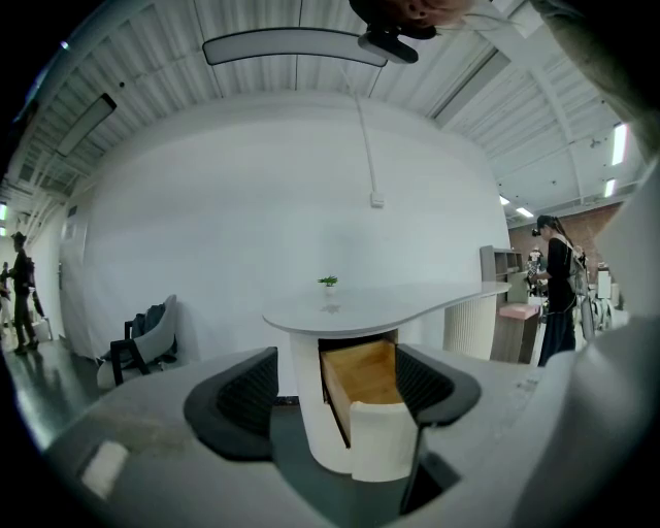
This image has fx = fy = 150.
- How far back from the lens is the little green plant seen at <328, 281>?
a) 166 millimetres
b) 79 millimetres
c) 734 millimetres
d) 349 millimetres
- c
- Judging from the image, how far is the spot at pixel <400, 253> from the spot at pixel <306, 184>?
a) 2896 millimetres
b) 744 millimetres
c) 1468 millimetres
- b
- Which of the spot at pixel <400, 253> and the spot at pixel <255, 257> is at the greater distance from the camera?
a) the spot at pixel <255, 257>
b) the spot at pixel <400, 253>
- b
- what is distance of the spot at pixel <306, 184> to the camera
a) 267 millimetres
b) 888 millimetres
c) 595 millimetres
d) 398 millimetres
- b
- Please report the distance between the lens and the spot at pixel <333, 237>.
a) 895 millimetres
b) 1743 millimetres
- a
